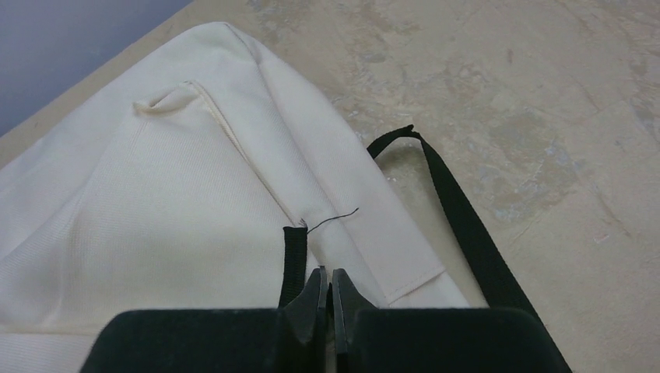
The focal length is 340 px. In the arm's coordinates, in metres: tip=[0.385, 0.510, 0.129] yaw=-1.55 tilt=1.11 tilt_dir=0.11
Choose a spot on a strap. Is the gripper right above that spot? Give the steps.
Strap: pixel (294, 233)
Spot straight below the gripper: (357, 292)
Offset right in the picture ≈ -0.020 m
Offset up in the picture ≈ 0.021 m
Picture right, in the arm's axes = (cos(yaw), sin(yaw)) = (cos(-1.55), sin(-1.55)) = (0.021, -1.000)
Picture up, in the arm's axes = (-sin(yaw), cos(yaw)) = (1.000, 0.021)
Move = offset right × picture right + offset up × picture up = -0.020 × (0.021, -1.000) + 0.021 × (1.000, 0.021) = (0.021, 0.020) m
New position = tip + move = (0.385, 0.510) + (0.021, 0.020) = (0.406, 0.530) m
Distance to move = √(0.021² + 0.020²) = 0.029 m
Lined up (within 0.02 m)? 0.029 ≥ 0.02, so no
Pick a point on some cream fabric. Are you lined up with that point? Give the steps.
Cream fabric: pixel (209, 153)
Spot straight below the gripper: (357, 292)
Offset right in the picture ≈ -0.069 m
Offset up in the picture ≈ 0.067 m
Picture right, in the arm's axes = (cos(yaw), sin(yaw)) = (cos(-1.55), sin(-1.55)) = (0.021, -1.000)
Picture up, in the arm's axes = (-sin(yaw), cos(yaw)) = (1.000, 0.021)
Move = offset right × picture right + offset up × picture up = -0.069 × (0.021, -1.000) + 0.067 × (1.000, 0.021) = (0.066, 0.070) m
New position = tip + move = (0.385, 0.510) + (0.066, 0.070) = (0.451, 0.580) m
Distance to move = √(0.066² + 0.070²) = 0.096 m
Lined up (within 0.02 m)? 0.096 ≥ 0.02, so no
